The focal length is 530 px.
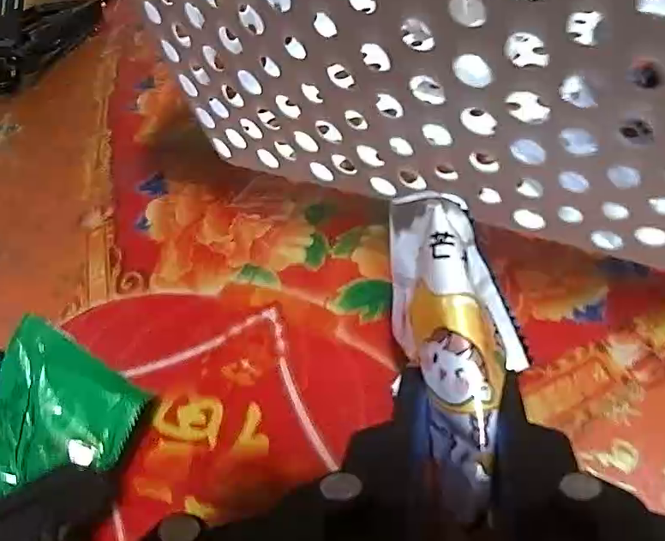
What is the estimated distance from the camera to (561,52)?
8.4cm

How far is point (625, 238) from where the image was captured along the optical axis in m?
0.123

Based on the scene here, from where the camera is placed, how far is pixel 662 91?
7.9 cm

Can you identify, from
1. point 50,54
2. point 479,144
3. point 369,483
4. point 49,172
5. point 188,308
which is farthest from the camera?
point 50,54

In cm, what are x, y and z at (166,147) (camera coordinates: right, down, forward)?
(-8.2, -5.7, 24.0)

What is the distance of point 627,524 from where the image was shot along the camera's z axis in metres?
0.062

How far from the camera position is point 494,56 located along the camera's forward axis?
9.3 cm

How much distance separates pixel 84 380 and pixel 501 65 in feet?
0.471

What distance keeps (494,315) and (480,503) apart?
4.5 cm

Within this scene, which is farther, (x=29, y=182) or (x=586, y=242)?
(x=29, y=182)

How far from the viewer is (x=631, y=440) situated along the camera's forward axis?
115 mm

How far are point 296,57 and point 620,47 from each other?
77mm

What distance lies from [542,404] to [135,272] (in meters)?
0.151

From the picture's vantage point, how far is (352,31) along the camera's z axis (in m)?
0.106

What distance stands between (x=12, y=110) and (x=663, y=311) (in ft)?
1.365

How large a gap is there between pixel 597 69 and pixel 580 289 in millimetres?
80

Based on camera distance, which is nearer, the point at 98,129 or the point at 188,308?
the point at 188,308

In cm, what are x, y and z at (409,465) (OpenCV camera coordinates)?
(1.2, 3.4, 8.8)

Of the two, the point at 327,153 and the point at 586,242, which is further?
the point at 327,153

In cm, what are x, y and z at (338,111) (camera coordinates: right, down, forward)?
(0.1, -4.2, 13.5)

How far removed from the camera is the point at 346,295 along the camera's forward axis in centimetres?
16.6

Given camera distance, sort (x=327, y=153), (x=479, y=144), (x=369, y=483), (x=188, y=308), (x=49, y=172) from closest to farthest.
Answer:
(x=369, y=483)
(x=479, y=144)
(x=327, y=153)
(x=188, y=308)
(x=49, y=172)

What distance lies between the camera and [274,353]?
0.524ft
